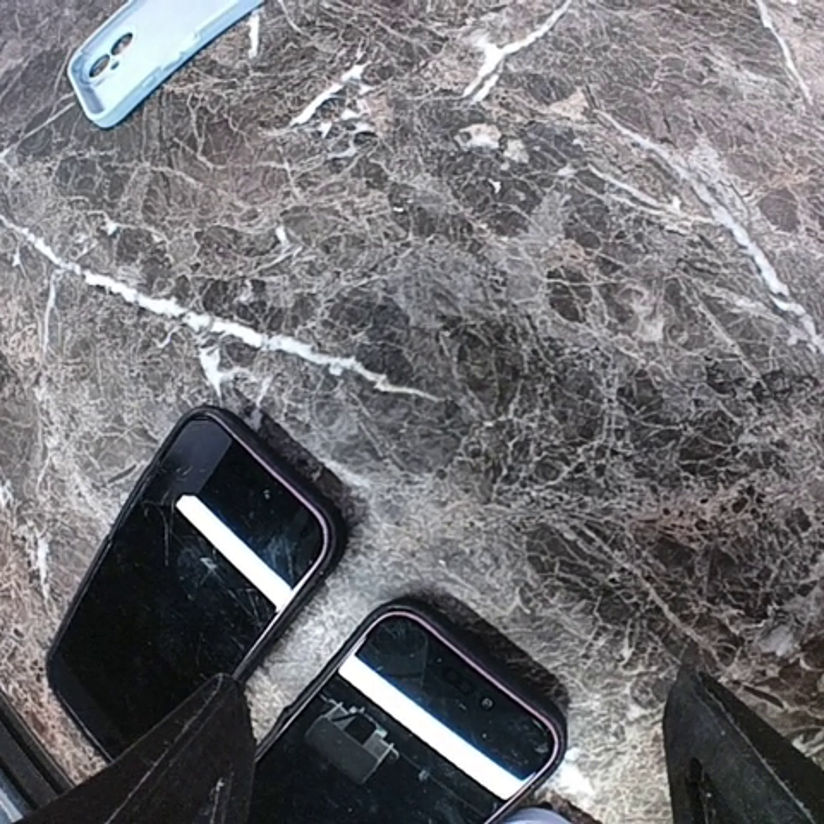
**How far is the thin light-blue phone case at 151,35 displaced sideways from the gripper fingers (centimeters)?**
16.2 centimeters to the left

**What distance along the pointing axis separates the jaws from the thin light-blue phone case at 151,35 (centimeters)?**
23.6 centimeters

